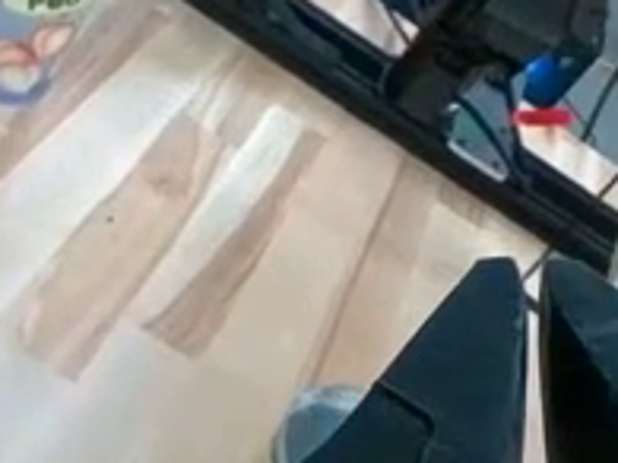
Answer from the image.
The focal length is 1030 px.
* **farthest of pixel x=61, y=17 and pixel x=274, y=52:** pixel x=274, y=52
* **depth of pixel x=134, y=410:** 48 centimeters
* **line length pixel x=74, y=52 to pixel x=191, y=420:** 25 centimeters
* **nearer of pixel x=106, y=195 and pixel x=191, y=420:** pixel x=191, y=420
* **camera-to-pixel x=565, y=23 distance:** 64 centimeters
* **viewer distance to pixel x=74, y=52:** 63 centimeters
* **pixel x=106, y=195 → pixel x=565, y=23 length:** 30 centimeters
